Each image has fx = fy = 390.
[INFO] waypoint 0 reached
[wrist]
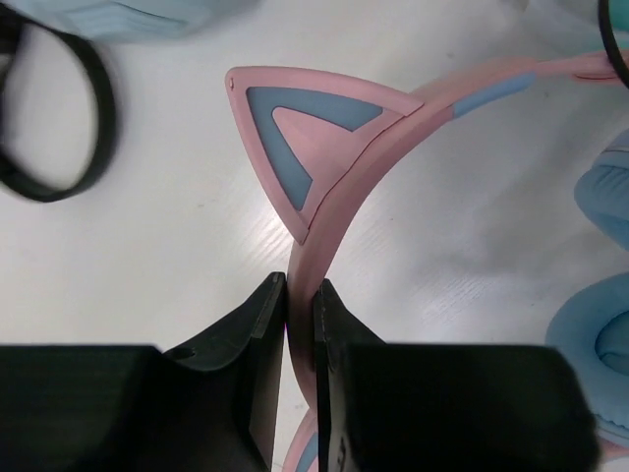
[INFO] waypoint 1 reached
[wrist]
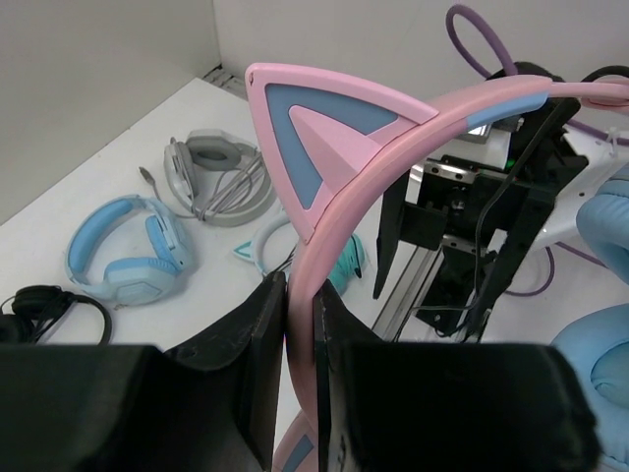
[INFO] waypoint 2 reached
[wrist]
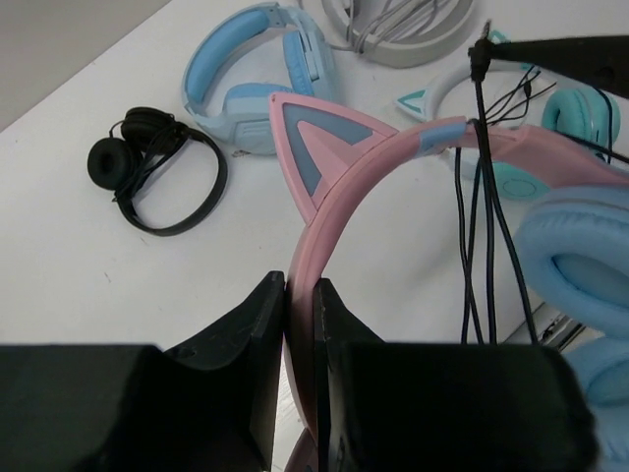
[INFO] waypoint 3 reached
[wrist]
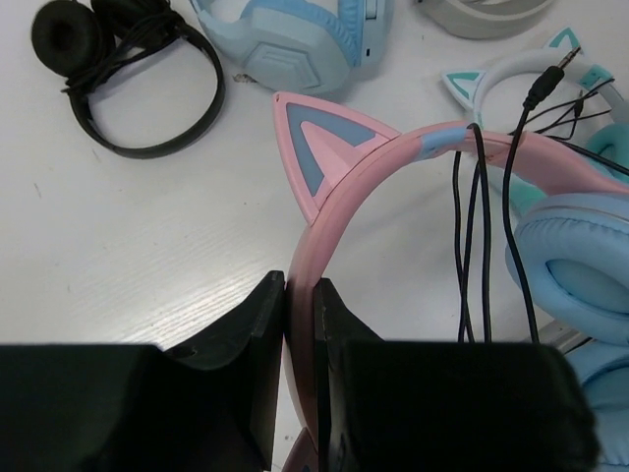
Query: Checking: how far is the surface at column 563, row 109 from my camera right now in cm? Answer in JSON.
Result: {"estimate_cm": 43.4}
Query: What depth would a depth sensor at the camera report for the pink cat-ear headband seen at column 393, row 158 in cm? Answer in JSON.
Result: {"estimate_cm": 14.6}
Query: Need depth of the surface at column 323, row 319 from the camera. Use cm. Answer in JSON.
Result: {"estimate_cm": 9.8}
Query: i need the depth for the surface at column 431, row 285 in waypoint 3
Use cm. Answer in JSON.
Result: {"estimate_cm": 39.6}
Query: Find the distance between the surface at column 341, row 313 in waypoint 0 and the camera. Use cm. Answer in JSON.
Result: {"estimate_cm": 10.3}
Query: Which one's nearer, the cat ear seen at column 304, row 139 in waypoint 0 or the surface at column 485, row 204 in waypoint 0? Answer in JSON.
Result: {"estimate": "cat ear seen at column 304, row 139 in waypoint 0"}
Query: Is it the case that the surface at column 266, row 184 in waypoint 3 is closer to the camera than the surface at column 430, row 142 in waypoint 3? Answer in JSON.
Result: {"estimate": false}
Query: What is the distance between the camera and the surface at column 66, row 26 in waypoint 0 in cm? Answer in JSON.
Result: {"estimate_cm": 22.5}
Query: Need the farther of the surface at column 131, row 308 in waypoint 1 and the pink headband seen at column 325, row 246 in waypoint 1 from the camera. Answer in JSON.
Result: {"estimate": "surface at column 131, row 308 in waypoint 1"}
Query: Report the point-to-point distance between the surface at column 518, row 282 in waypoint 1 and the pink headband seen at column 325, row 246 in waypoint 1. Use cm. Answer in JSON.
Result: {"estimate_cm": 72.5}
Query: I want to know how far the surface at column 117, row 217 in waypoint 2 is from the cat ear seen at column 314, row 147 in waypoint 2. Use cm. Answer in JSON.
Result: {"estimate_cm": 45.5}
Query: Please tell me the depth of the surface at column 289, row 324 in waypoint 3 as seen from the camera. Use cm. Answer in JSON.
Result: {"estimate_cm": 13.3}
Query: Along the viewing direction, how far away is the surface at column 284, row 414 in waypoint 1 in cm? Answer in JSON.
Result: {"estimate_cm": 59.0}
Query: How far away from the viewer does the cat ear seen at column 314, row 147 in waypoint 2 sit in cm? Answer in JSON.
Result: {"estimate_cm": 14.3}
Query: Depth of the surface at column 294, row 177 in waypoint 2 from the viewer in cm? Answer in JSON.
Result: {"estimate_cm": 13.9}
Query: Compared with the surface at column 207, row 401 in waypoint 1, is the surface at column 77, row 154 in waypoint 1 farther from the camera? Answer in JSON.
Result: {"estimate": true}
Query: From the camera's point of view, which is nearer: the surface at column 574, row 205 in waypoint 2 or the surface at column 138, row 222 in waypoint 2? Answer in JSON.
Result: {"estimate": "surface at column 574, row 205 in waypoint 2"}
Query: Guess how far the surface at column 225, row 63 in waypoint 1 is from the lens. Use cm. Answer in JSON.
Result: {"estimate_cm": 103.8}
